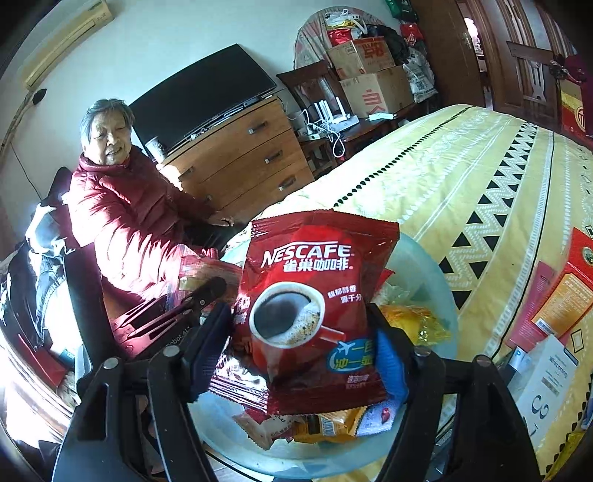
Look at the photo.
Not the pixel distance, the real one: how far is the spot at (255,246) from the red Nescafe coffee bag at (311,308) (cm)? 4.6
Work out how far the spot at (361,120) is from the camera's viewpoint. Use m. 1.351
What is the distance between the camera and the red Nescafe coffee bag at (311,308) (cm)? 9.2
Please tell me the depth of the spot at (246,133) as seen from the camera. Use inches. 40.2
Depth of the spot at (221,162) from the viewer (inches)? 40.8
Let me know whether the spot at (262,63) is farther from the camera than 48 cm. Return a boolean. true
